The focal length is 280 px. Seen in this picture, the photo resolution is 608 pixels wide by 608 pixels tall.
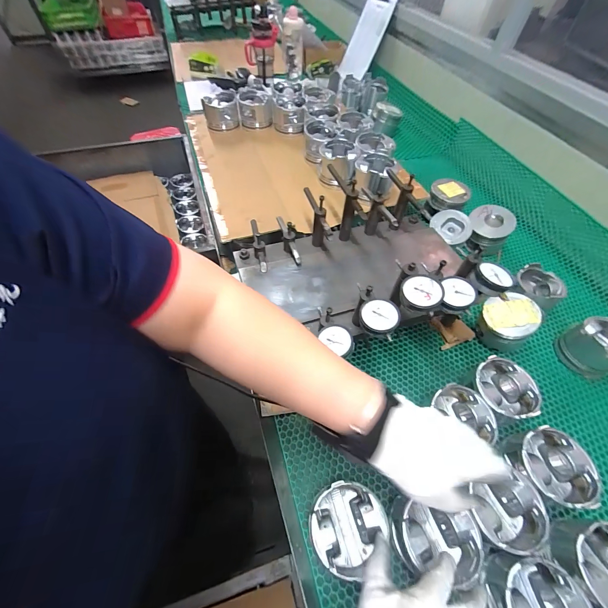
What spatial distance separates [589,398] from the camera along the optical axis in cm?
60.0

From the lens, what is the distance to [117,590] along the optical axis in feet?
0.704

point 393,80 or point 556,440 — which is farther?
point 393,80

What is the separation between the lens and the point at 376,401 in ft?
0.888

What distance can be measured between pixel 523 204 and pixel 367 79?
0.911m

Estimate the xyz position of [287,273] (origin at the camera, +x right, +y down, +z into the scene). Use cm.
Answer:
(-3.2, -5.8, 54.4)

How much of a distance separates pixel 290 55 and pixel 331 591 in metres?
1.832

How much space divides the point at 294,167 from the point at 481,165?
2.155 ft

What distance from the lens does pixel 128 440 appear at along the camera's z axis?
0.750 ft

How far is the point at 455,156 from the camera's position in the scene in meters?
1.057

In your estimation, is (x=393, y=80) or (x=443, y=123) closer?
(x=443, y=123)

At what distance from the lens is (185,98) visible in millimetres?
1459

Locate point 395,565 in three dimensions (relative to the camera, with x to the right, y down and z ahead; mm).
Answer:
(133, 380, 412)

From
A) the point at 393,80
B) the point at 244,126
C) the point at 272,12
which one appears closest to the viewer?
the point at 244,126

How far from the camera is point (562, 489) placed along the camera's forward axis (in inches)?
17.45

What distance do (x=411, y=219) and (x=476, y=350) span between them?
0.326 meters

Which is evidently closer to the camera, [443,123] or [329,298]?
[329,298]

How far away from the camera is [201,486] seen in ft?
3.555

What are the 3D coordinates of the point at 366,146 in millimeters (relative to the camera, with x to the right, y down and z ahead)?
(167, -425, 766)

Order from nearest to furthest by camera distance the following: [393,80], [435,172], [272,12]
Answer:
[435,172] < [393,80] < [272,12]

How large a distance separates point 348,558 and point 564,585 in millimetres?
264

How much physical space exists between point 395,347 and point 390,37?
143.7cm

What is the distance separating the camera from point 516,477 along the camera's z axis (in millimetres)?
411
